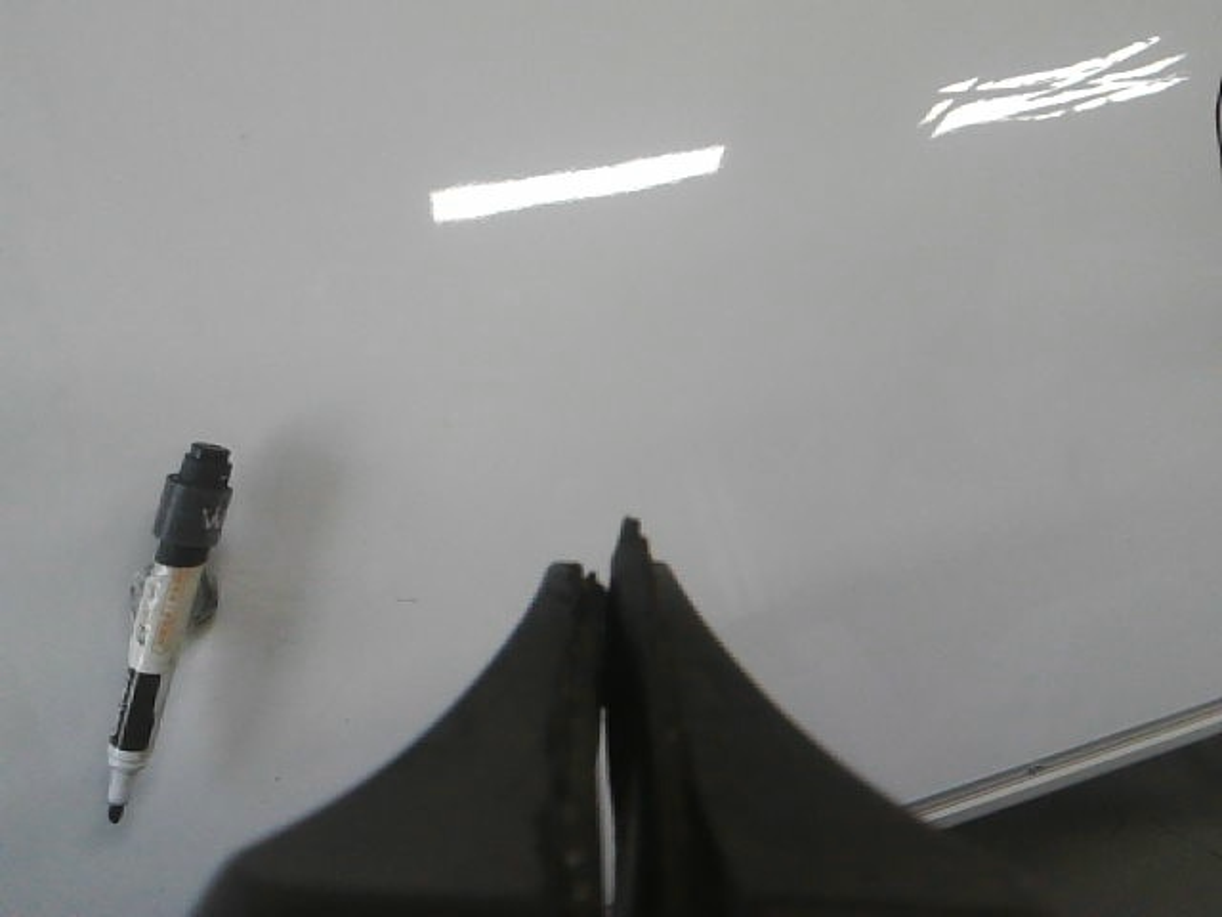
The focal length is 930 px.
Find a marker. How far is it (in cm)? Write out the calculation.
Pixel: (197, 495)
Edges: (108, 815), (209, 445)
Apparent size = sqrt((209 - 108)^2 + (815 - 445)^2) = 384 px
Physical size: about 13.9 cm
Distance = focal length * physical size / apparent size = 930 * 13.9 / 384 = 33.7 cm
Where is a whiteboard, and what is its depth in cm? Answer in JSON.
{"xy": [888, 371], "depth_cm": 40.8}
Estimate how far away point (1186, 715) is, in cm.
47.6
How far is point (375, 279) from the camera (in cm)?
35.6
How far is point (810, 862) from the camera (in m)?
0.060
